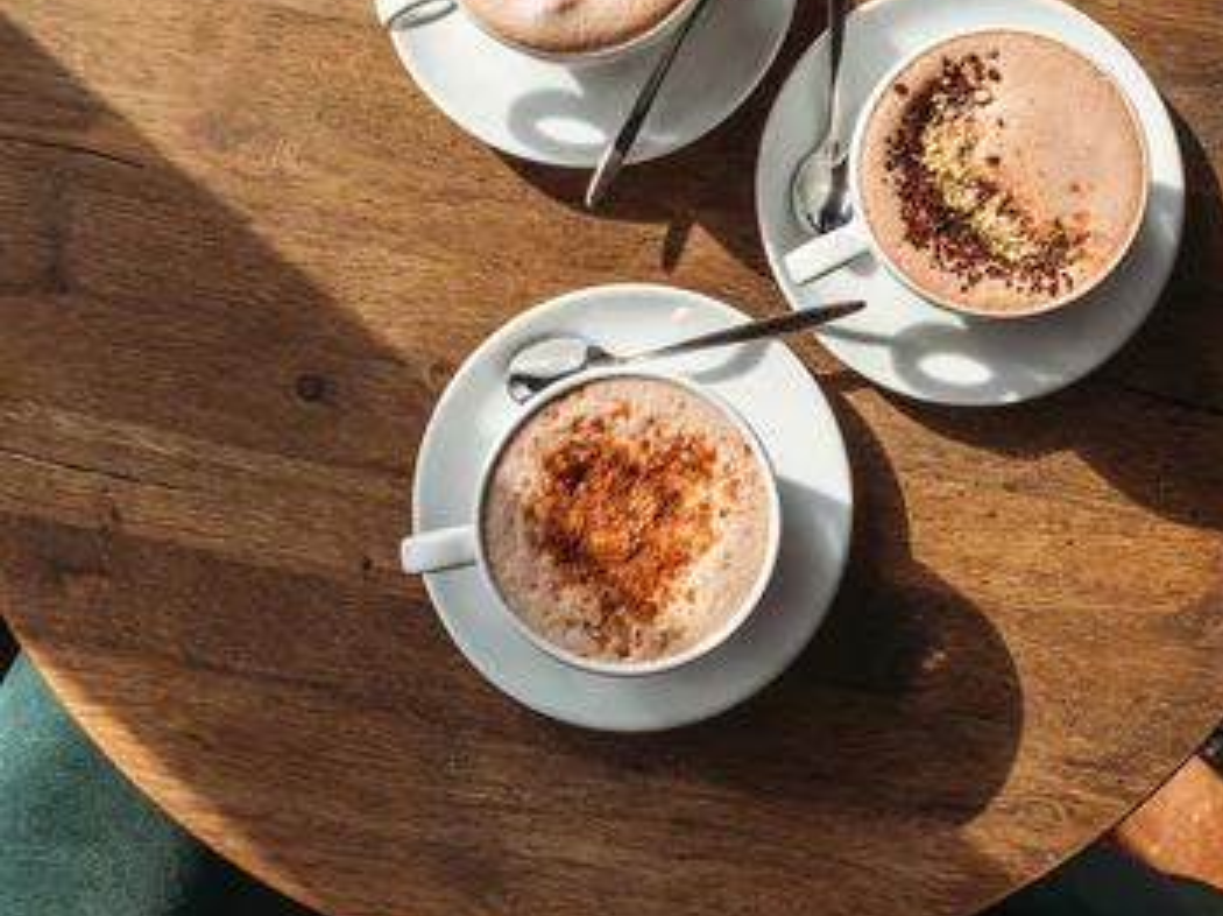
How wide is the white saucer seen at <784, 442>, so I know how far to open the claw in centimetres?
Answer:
approx. 15.5 cm
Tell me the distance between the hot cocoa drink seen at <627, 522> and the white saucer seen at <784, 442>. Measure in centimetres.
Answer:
approx. 7.2 cm
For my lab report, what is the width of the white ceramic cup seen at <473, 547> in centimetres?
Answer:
approx. 10.3 cm
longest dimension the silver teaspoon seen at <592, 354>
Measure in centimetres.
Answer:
approx. 12.6 cm
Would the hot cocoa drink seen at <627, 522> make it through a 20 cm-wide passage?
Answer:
yes
